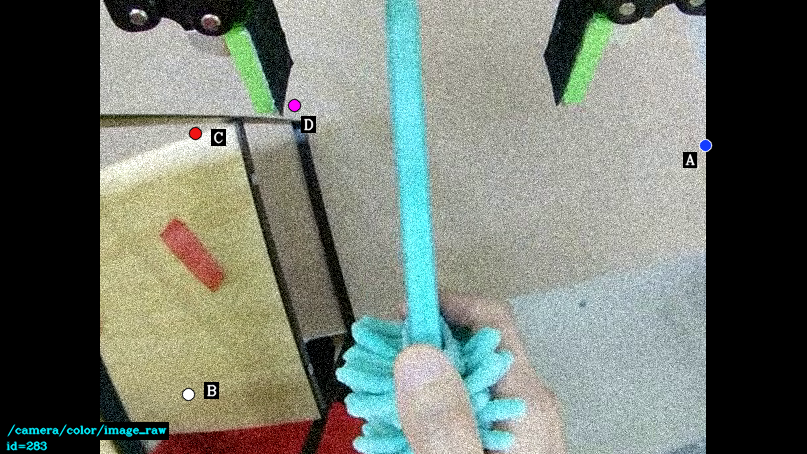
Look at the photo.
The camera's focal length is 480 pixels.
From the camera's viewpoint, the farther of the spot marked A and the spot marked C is the spot marked A.
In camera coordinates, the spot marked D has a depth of 0.422 meters.
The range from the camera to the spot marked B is 0.305 meters.
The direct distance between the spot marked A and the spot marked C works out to 0.448 meters.
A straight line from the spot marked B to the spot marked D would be 0.261 meters long.
